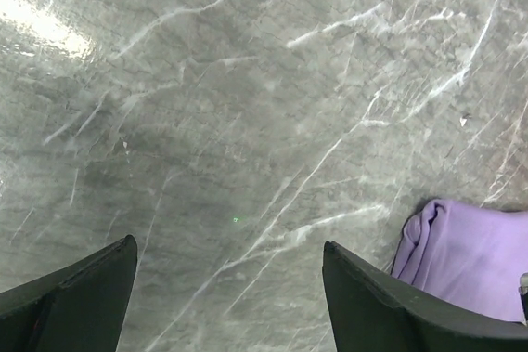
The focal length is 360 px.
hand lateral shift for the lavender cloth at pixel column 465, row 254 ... Right by 225 mm
